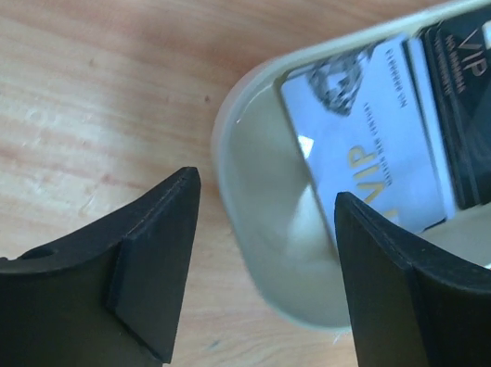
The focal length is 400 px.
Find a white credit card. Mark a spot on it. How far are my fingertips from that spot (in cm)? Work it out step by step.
Where the fingertips would meet: at (261, 198), depth ≈ 14.9 cm
White credit card: at (350, 100), depth ≈ 16.3 cm
Ahead = object depth − fingertip depth = 16.3 − 14.9 = 1.4 cm
Right of the fingertips ≈ 3.6 cm
Down from the fingertips ≈ -3.8 cm
Straight-line distance = √(ahead² + right² + down²) = √(1.4² + 3.6² + (-3.8)²) = 5.4 cm
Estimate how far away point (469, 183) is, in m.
0.182
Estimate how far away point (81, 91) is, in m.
0.153
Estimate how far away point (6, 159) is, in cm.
15.1
